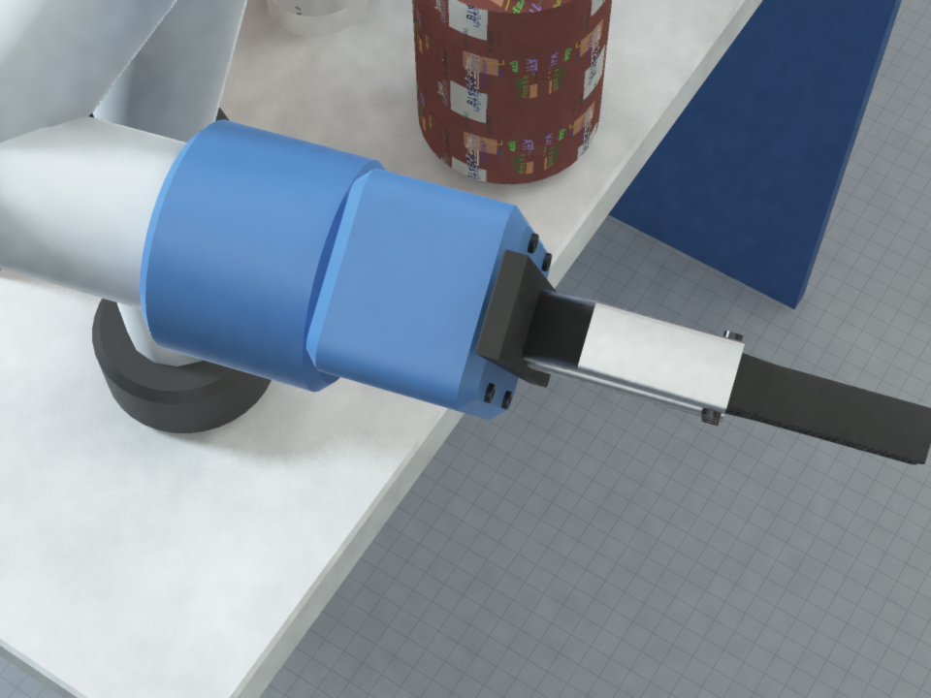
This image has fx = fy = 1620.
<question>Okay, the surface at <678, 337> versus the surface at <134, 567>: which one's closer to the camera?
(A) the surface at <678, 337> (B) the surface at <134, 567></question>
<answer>A</answer>
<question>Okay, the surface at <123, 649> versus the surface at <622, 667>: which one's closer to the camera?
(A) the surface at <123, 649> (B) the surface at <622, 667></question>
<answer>A</answer>
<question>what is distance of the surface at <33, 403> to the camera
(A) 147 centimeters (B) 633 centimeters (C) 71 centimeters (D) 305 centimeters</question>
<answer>C</answer>
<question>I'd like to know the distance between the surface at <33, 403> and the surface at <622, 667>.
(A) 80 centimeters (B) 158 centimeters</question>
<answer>A</answer>
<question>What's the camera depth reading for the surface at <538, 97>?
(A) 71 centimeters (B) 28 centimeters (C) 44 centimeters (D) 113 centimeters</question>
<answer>A</answer>
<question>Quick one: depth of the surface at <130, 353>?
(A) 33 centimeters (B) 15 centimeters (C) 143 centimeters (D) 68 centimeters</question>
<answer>D</answer>
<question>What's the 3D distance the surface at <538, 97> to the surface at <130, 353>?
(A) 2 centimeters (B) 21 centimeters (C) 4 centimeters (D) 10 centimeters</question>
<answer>B</answer>
